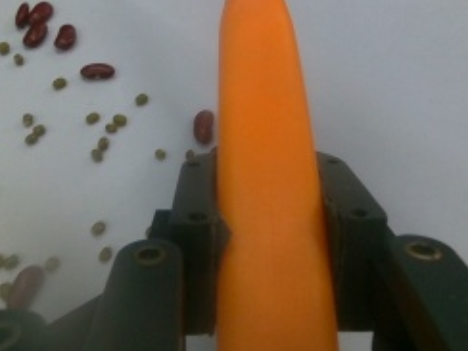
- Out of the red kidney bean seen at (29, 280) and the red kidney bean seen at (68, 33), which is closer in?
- The red kidney bean seen at (29, 280)
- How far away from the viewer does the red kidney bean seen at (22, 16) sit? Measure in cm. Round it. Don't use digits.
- Twenty centimetres
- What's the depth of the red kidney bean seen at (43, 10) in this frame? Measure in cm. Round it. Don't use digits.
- Twenty-one centimetres
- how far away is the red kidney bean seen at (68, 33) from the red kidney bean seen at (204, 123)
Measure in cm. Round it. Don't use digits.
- Eight centimetres
